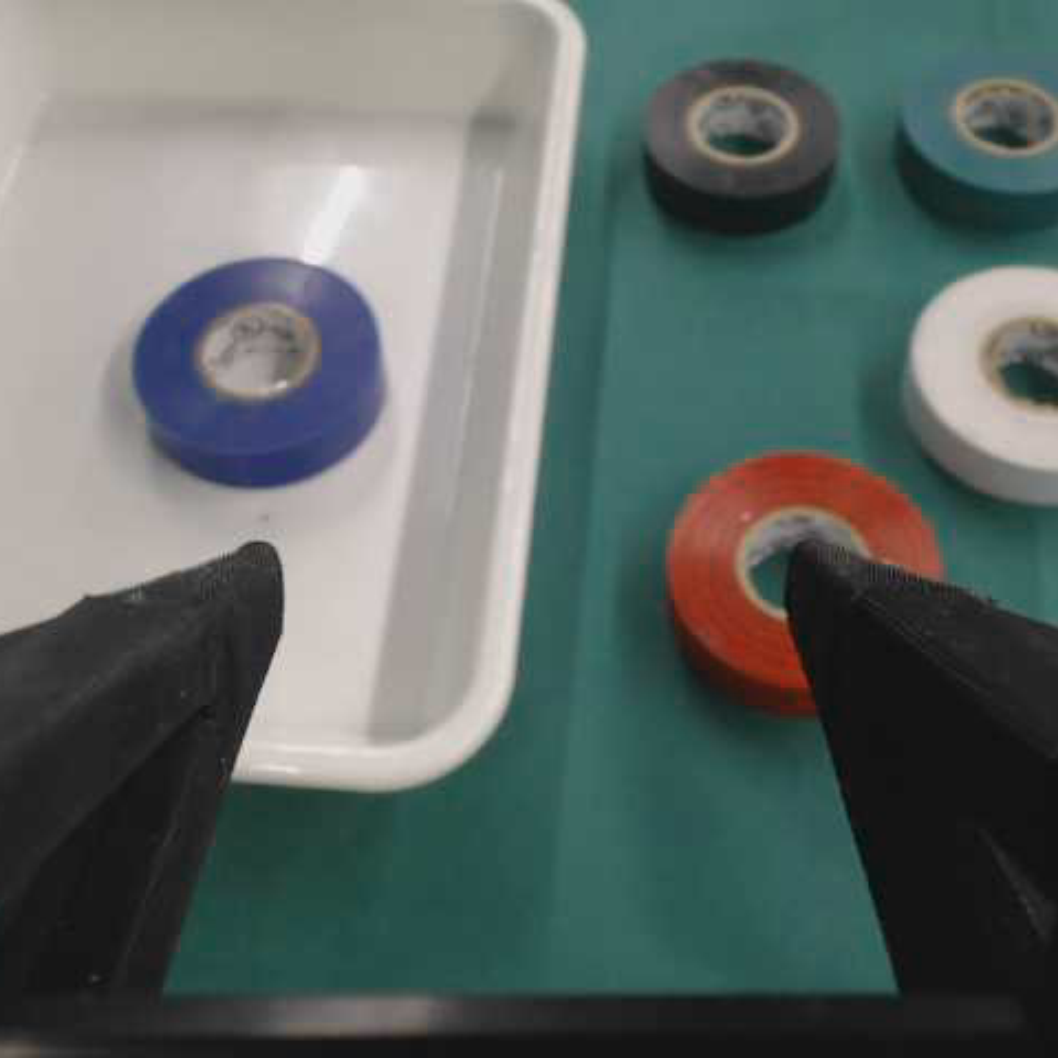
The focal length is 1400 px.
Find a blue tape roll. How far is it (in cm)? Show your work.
Position in the image: (256, 364)
Opposite edges: (135, 387), (380, 358)
Size in the image = √((380 − 135)² + (387 − 358)²) = 247 px
Physical size ≈ 7.3 cm
Depth = focal length × physical size / size in the image = 1400 × 7.3 / 247 = 41.4 cm
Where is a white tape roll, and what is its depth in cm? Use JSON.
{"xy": [1041, 375], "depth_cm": 43.5}
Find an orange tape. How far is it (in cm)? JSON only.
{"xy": [770, 501], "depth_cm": 39.2}
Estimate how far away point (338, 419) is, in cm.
40.8
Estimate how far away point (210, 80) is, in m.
0.51
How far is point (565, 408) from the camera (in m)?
0.43
